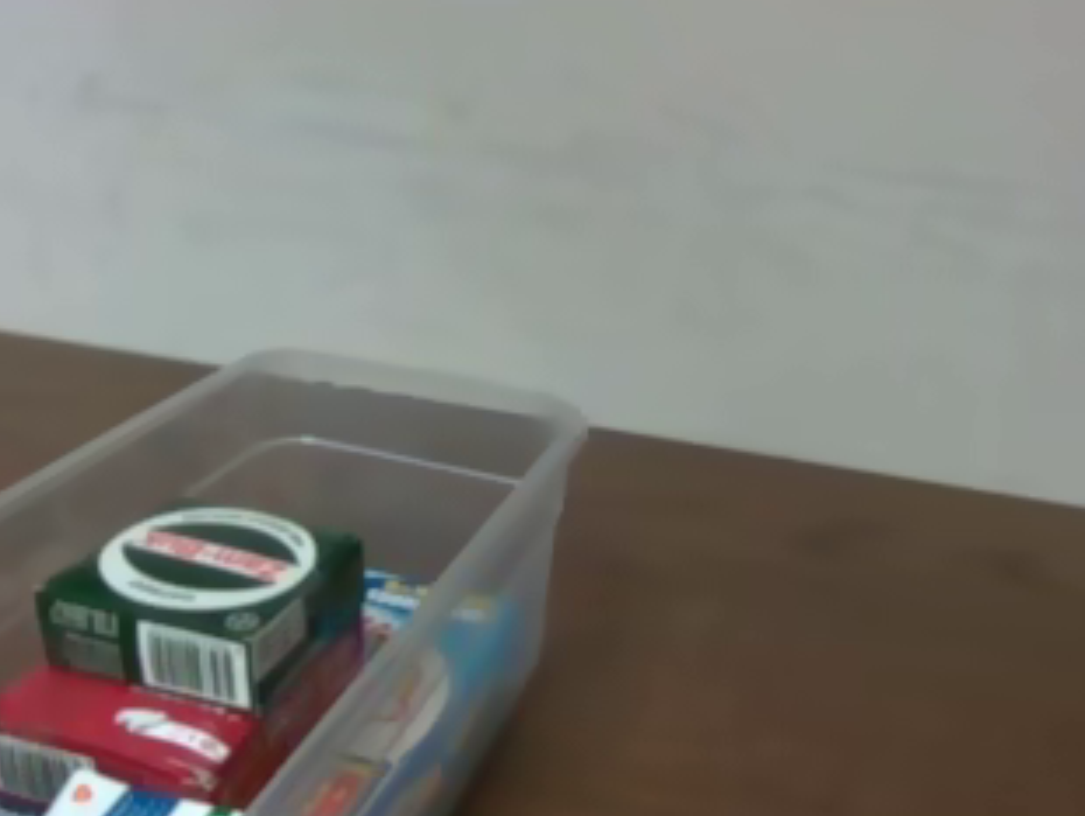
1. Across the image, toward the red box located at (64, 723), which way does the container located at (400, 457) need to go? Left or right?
Left
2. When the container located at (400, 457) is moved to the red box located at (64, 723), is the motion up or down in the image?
Down
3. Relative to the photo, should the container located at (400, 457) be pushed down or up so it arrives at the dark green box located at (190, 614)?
Down
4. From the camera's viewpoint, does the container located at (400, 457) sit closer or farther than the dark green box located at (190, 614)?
Farther
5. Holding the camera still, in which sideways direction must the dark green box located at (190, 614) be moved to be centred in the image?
Right
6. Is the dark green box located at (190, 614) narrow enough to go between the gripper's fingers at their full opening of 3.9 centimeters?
No
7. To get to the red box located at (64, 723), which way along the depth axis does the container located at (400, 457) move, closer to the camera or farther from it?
Closer
